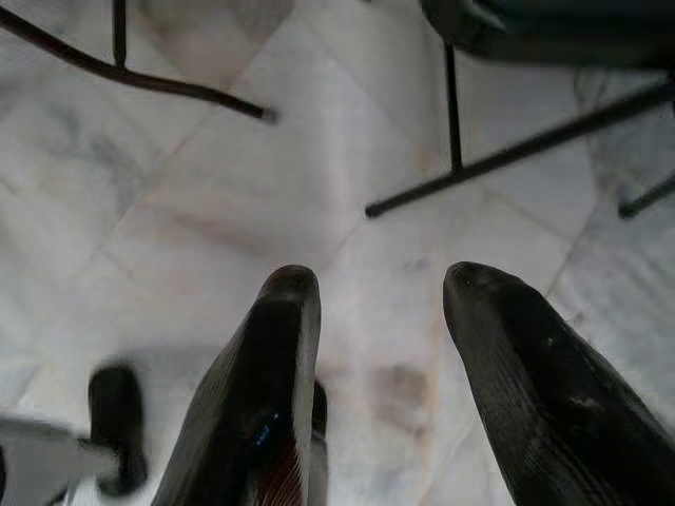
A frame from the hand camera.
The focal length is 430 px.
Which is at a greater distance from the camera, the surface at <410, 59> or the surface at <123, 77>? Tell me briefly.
The surface at <410, 59> sits farther back.
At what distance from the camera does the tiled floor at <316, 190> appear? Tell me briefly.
0.709 m from the camera.
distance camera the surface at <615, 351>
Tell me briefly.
It's 0.679 m away.
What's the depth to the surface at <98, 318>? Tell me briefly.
Approximately 0.667 m.
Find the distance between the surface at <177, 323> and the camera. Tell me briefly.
0.665 m, roughly.
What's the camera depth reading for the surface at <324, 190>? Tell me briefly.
It's 0.709 m away.
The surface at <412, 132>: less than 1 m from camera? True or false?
True
